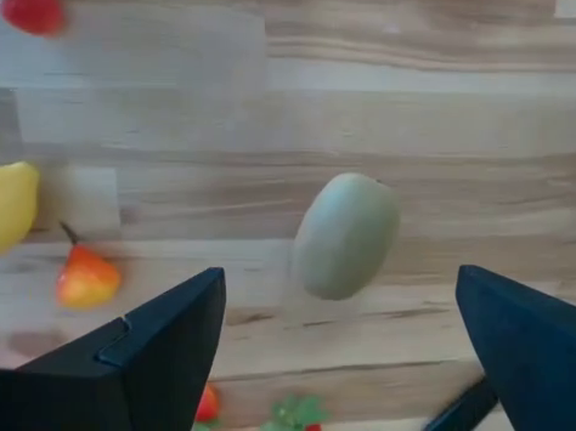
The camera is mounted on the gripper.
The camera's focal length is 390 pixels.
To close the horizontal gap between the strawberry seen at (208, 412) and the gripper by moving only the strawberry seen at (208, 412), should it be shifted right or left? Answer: right
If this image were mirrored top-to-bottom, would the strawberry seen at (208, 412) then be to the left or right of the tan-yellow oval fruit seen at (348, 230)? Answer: left
